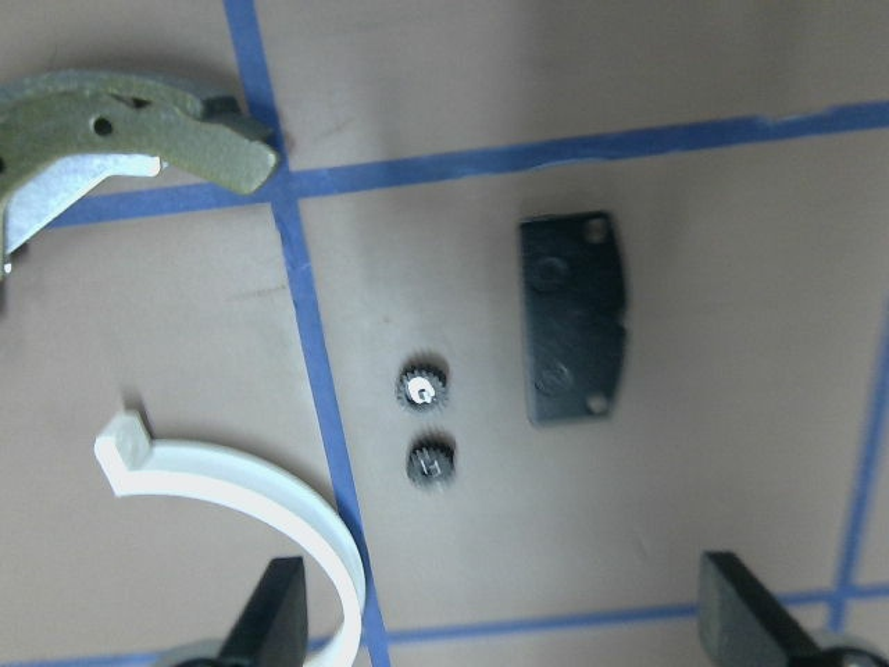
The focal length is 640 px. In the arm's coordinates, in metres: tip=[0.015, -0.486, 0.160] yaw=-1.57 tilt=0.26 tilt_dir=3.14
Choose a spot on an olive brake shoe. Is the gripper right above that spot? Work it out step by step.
Olive brake shoe: pixel (168, 117)
Where the gripper would land: (478, 366)
Offset right in the picture ~ -0.098 m
Offset up in the picture ~ 0.105 m
Picture right, in the arm's axes = (cos(yaw), sin(yaw)) = (cos(-1.57), sin(-1.57)) = (0.001, -1.000)
Picture up, in the arm's axes = (-sin(yaw), cos(yaw)) = (1.000, 0.001)
Move = offset right * picture right + offset up * picture up = -0.098 * (0.001, -1.000) + 0.105 * (1.000, 0.001) = (0.105, 0.098) m
Target = tip + move = (0.015, -0.486) + (0.105, 0.098) = (0.120, -0.388) m
Distance to move = sqrt(0.105**2 + 0.098**2) = 0.144 m
Lined up (within 0.02 m)? 0.144 >= 0.02, so no
